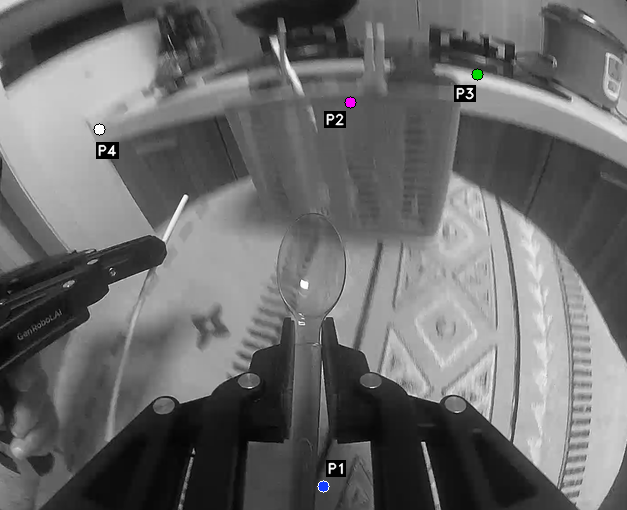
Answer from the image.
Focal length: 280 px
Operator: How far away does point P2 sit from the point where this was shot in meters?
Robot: 0.158 m
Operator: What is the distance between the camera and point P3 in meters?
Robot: 0.307 m
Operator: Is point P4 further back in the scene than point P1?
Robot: yep
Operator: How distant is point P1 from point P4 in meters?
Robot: 0.799 m
